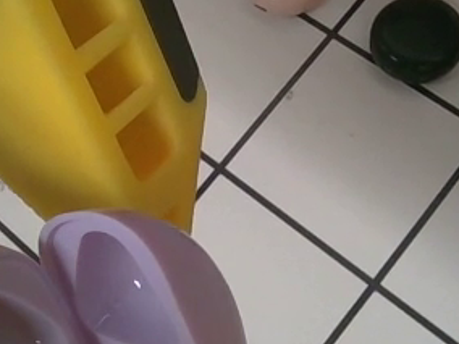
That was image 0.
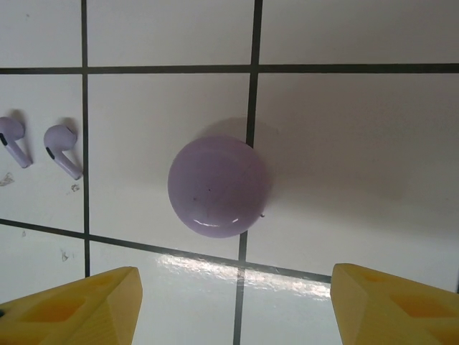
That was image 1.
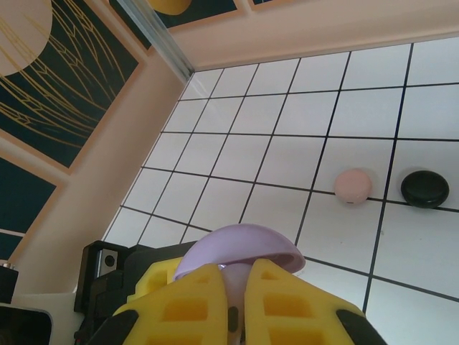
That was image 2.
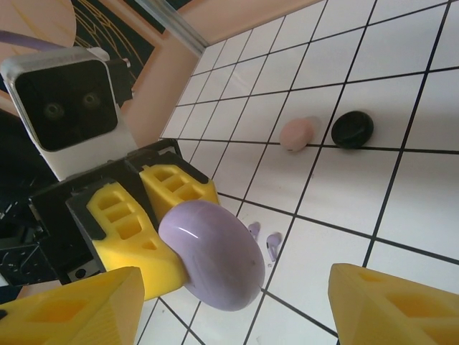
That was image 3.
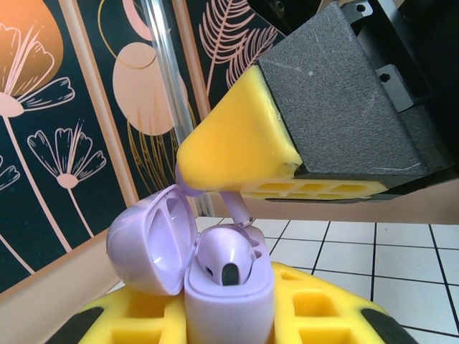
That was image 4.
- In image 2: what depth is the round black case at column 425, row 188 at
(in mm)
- 339 mm
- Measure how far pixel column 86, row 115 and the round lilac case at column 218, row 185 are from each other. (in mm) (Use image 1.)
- 97 mm
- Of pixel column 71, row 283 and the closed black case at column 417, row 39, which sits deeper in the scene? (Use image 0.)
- The closed black case at column 417, row 39
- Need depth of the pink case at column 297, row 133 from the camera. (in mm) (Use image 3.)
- 392 mm
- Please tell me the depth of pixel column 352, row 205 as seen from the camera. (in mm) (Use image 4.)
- 721 mm
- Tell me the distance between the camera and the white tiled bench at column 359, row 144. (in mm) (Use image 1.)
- 129 mm
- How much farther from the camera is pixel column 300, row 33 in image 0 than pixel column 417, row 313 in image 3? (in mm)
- 296 mm
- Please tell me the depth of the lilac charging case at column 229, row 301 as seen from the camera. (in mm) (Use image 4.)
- 56 mm
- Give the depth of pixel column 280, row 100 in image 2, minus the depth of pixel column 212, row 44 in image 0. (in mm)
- 188 mm
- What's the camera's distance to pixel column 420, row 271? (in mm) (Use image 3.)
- 245 mm
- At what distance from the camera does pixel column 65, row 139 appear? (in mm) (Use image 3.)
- 146 mm
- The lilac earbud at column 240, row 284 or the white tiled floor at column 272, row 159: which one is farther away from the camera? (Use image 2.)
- The white tiled floor
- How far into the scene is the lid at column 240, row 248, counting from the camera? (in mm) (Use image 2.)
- 97 mm
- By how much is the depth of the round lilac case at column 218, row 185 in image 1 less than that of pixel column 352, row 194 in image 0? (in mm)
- 203 mm
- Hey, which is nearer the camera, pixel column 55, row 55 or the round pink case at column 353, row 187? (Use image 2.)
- The round pink case at column 353, row 187
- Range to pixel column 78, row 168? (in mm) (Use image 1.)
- 169 mm
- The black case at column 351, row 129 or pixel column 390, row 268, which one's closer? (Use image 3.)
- Pixel column 390, row 268
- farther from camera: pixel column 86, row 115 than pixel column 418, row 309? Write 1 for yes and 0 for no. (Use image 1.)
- 1
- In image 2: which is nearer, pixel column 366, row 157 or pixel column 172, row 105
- Pixel column 366, row 157
